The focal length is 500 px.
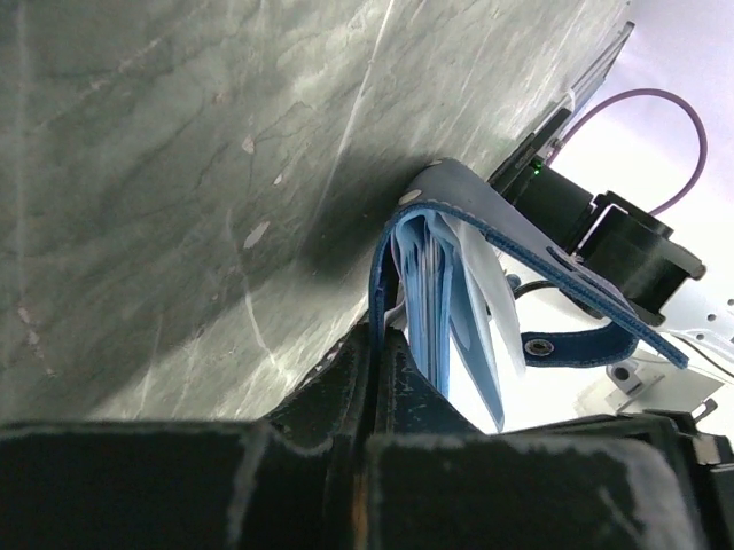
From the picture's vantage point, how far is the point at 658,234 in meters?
0.349

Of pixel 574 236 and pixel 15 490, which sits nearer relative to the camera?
pixel 15 490

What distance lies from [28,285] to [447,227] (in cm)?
11.2

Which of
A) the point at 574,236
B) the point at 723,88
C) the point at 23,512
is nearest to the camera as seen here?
the point at 23,512

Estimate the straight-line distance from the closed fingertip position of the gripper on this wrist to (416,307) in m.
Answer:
0.014

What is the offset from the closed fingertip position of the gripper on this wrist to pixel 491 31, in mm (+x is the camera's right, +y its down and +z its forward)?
(39, -104, 22)

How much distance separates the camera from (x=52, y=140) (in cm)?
6.5

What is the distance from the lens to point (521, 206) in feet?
1.273

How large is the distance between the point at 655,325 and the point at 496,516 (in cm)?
39.8

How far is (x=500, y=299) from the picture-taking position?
17.8 centimetres

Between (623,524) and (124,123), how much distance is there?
0.076 m

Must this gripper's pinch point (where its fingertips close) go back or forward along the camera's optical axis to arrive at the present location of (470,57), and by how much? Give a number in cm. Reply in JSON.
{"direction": "forward", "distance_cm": 2.3}

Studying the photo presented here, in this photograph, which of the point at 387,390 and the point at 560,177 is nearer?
the point at 387,390

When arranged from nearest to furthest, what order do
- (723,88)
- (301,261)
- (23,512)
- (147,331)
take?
(23,512) → (147,331) → (301,261) → (723,88)

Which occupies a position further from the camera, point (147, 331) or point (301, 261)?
point (301, 261)

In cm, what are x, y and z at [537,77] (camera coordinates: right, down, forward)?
(10.0, -11.5, 28.2)

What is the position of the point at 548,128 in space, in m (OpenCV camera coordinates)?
(0.158, -0.127, 0.420)

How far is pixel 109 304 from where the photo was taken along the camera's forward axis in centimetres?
9.3

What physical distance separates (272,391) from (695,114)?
571mm

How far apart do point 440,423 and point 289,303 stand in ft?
0.325

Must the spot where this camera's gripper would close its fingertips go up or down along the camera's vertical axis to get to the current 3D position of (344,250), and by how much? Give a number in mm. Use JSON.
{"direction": "up", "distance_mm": 27}

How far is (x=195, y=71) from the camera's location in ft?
0.252

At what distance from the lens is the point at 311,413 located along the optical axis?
0.274ft

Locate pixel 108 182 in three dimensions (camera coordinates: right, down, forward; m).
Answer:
(-0.038, -0.014, 0.076)

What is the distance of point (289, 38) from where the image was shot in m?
0.089

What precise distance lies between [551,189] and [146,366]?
0.346 meters

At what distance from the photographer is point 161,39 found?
6.9 centimetres
